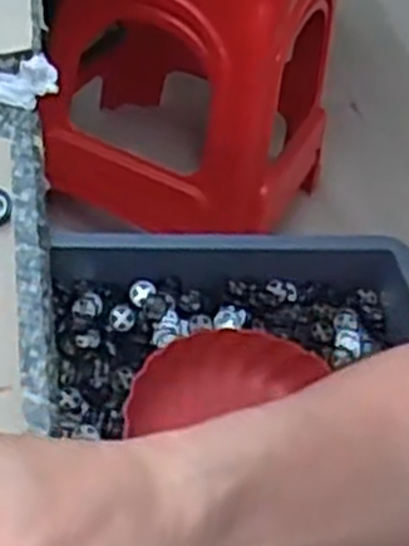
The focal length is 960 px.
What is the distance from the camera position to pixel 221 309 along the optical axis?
0.997 meters

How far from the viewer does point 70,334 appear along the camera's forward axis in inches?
36.87

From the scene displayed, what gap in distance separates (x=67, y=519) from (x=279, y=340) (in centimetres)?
75.2

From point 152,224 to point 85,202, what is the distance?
0.099 meters

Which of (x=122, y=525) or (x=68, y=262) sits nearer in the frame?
(x=122, y=525)

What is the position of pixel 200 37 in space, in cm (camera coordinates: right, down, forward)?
(-0.5, -29.8, 119.4)

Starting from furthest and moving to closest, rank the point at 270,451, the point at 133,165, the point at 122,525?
the point at 133,165, the point at 270,451, the point at 122,525

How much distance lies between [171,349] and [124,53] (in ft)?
2.293

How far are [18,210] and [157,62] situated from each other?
42.63 inches

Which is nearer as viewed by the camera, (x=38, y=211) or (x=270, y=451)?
(x=270, y=451)

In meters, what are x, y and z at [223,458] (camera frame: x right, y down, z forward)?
(0.005, 0.051, 0.276)

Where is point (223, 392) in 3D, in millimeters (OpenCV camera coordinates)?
(17, 112, 932)

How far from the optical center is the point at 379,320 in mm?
1038

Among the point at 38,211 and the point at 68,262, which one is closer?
the point at 38,211

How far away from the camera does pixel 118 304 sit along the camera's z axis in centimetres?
97.2

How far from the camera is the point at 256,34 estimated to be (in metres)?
1.202

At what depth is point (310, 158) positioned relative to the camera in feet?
4.819

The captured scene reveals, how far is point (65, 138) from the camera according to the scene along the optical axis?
1301mm

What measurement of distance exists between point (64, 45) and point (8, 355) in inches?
44.75

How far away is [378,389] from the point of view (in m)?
0.340

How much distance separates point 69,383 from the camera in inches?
35.50

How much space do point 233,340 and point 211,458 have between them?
691mm

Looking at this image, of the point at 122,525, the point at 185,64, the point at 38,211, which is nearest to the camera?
the point at 122,525
